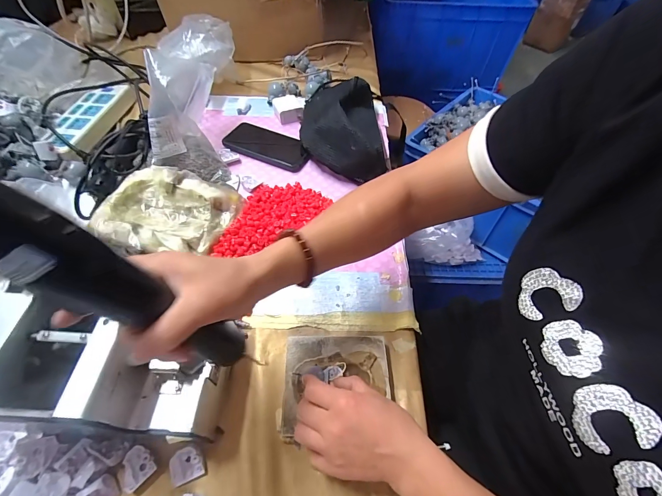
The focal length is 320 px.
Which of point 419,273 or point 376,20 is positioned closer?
point 419,273

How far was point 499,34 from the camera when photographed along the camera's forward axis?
1443mm

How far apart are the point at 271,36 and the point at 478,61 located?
1.10 meters

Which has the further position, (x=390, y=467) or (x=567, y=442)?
(x=390, y=467)

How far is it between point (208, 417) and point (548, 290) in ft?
1.12

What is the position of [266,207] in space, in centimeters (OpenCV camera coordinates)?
(-10.5, -6.6, 52.2)

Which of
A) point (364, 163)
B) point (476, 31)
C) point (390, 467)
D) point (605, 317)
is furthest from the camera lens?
point (476, 31)

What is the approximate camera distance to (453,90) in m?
1.52

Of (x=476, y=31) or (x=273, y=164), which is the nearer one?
(x=273, y=164)

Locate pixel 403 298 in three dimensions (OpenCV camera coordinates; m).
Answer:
(0.099, 0.069, 0.437)

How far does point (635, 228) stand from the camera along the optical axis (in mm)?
171

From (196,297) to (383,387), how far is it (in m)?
0.24

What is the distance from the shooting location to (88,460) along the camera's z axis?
0.31 metres

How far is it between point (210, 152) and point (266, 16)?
436 millimetres

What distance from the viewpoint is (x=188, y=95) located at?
53.2 cm

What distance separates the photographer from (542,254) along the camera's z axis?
0.21 metres

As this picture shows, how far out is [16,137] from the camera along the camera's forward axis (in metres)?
0.56

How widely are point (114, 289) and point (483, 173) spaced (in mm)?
277

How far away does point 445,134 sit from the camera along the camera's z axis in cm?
96.0

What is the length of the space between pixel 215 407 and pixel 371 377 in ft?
0.57

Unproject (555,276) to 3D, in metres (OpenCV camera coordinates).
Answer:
(0.143, 0.018, 0.204)

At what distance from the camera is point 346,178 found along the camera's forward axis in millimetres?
566

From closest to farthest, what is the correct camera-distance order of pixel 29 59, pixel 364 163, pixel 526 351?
pixel 526 351, pixel 364 163, pixel 29 59
